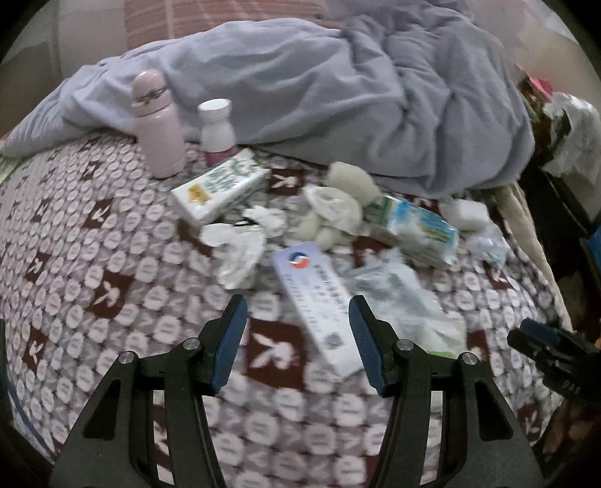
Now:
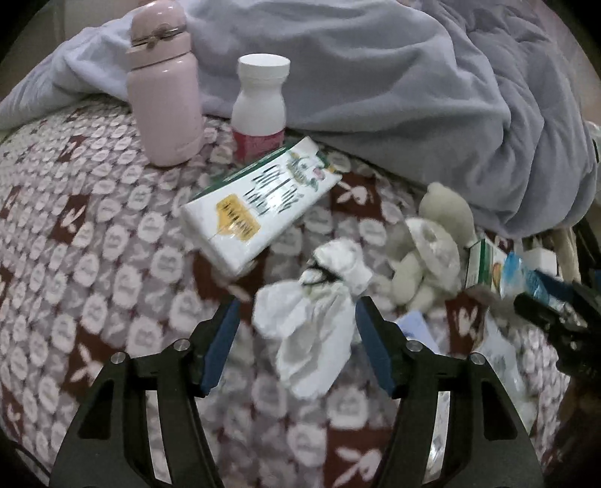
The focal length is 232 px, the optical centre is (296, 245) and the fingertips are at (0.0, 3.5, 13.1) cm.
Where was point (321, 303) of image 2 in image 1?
[243, 235]
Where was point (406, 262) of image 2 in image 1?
[309, 215]
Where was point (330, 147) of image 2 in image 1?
[273, 153]
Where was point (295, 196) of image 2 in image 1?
[234, 182]
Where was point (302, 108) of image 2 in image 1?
[248, 129]
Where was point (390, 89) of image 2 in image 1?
[298, 105]
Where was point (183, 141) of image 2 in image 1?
[172, 161]
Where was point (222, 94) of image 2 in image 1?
[197, 125]
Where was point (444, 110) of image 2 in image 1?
[337, 110]
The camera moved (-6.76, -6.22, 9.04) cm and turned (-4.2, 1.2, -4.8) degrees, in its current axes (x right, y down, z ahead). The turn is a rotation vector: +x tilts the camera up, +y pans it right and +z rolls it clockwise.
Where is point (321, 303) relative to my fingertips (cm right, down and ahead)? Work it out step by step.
In image 1: (243, 235)
Lens distortion: small
With the camera's turn undone = (243, 235) rotated by (4.2, -1.2, 4.8) degrees = (239, 213)
Parallax in y = 213 - 303 = -90 px
Pixels from centre = 213 - 245 = -32 px
Depth = (focal length × move down - pixels from centre × move ahead) / parallax = (232 × (-6.22) - (-32) × 9.04) / (-90) = (-1443.04 - (-289.28)) / (-90) = -1153.76 / (-90) = 12.8 cm
Right of the camera = (x - centre x) × depth / focal length = (321 - 296) × 12.8 / 232 = 1.4 cm
Down from the camera = (y - centre y) × depth / focal length = (303 - 245) × 12.8 / 232 = 3.2 cm
From the fingertips = (right, down, depth) - fingertips = (1.4, 3.2, 12.8) - (0.0, 3.5, 13.1) = (1.4, -0.3, -0.3) cm
Is that point where the fingertips would close? yes
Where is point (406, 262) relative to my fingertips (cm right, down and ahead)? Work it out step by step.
In image 1: (309, 215)
Lens distortion: too large to triangulate
Estimated depth ≈ 15.0 cm
Right of the camera ≈ 7.7 cm
Down from the camera ≈ 1.2 cm
From the fingertips = (right, down, depth) - fingertips = (7.7, 1.2, 15.0) - (0.0, 3.5, 13.1) = (7.7, -2.3, 1.9) cm
Is that point where the fingertips would close? no
